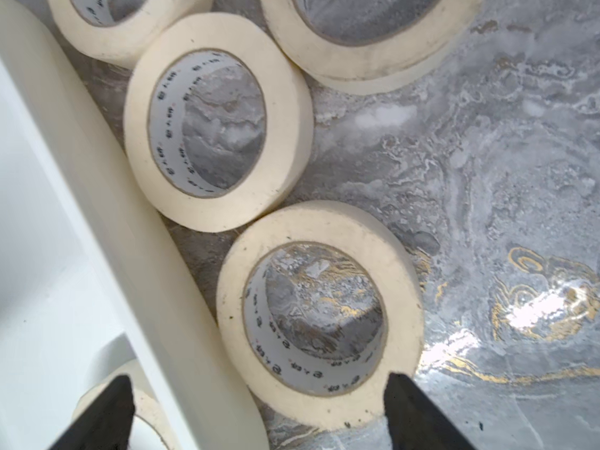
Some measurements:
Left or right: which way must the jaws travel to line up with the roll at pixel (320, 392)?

Going by the photo, right.

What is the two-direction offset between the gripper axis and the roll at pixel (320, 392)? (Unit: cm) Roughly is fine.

The gripper should go 3 centimetres right and 9 centimetres down.

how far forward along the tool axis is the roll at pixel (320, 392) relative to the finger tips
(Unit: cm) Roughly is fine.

7 centimetres along the approach axis.

